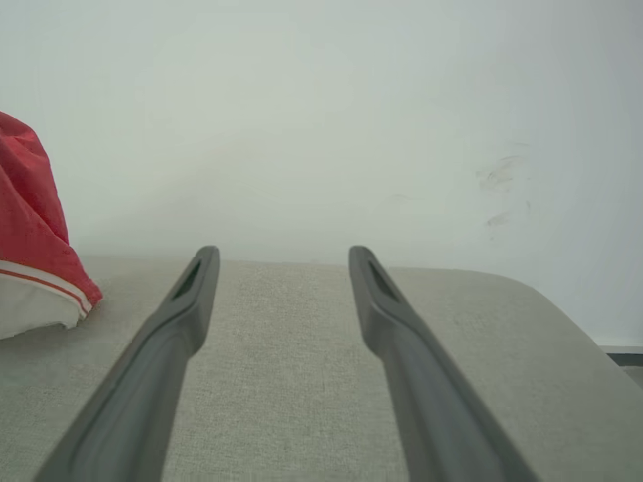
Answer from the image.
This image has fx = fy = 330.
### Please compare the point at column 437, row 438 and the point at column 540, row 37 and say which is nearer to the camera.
point at column 437, row 438

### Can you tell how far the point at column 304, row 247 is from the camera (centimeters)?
69.1

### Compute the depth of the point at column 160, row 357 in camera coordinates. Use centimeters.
6.7

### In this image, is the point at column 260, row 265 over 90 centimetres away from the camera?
No

